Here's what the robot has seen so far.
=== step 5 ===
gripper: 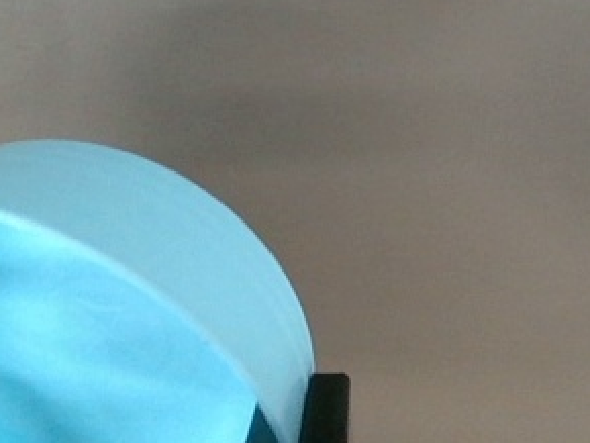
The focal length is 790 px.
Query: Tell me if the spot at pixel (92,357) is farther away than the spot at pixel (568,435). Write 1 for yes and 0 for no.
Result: 0
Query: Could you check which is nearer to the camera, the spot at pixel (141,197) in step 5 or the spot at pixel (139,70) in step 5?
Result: The spot at pixel (141,197) in step 5.
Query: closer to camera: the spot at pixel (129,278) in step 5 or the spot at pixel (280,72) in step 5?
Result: The spot at pixel (129,278) in step 5.
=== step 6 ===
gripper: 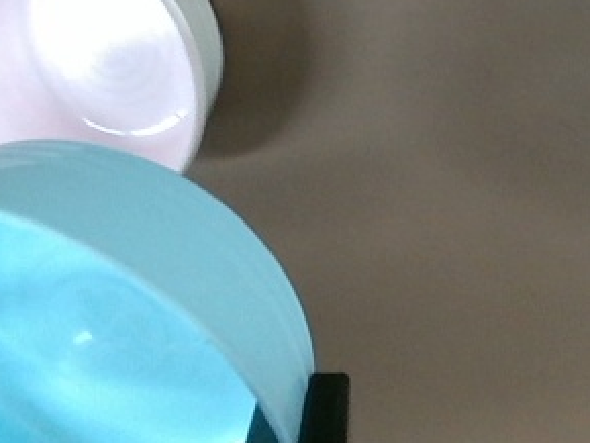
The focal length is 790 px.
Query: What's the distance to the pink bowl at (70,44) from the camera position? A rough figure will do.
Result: 32 cm.
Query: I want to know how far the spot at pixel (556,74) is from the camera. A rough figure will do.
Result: 28 cm.
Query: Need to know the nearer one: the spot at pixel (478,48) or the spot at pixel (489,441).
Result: The spot at pixel (478,48).
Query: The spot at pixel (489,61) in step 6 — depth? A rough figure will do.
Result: 29 cm.
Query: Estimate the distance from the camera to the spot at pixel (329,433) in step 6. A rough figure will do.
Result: 14 cm.
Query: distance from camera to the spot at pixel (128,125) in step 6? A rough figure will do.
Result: 33 cm.
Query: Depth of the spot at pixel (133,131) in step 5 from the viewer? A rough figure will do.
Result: 38 cm.
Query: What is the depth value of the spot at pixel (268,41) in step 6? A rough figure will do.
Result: 32 cm.
